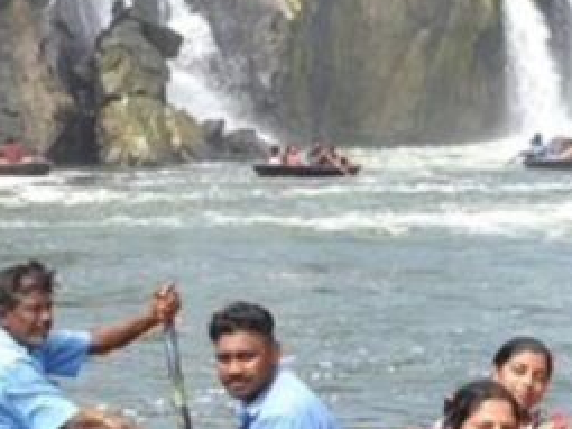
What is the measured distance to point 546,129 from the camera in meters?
77.3

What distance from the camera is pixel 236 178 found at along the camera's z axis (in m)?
43.6

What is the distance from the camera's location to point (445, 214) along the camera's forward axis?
98.9 feet

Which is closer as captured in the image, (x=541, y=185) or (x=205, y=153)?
(x=541, y=185)

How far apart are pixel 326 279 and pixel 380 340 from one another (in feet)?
15.9

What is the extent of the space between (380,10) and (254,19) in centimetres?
739

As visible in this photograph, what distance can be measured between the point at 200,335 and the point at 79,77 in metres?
38.6

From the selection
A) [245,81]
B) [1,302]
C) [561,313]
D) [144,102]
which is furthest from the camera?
[245,81]

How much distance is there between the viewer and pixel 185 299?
1826cm

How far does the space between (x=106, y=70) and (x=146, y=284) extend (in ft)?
109

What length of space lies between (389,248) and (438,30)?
2014 inches

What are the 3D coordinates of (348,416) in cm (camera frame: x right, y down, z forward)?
(38, 123, 1168)

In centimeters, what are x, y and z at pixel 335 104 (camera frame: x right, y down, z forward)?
(190, -424, 7421)

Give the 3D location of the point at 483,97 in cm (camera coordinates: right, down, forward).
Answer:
(786, -465, 7671)

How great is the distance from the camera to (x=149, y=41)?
5396cm

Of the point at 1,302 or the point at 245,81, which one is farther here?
the point at 245,81

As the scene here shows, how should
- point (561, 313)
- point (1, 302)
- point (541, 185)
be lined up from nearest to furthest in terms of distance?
1. point (1, 302)
2. point (561, 313)
3. point (541, 185)

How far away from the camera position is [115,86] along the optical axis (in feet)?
171

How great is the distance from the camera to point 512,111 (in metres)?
77.9

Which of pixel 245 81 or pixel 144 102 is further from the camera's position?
pixel 245 81

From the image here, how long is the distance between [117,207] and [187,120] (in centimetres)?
2233

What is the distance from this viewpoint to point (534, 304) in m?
17.6

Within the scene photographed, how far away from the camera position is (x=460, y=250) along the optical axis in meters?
23.2
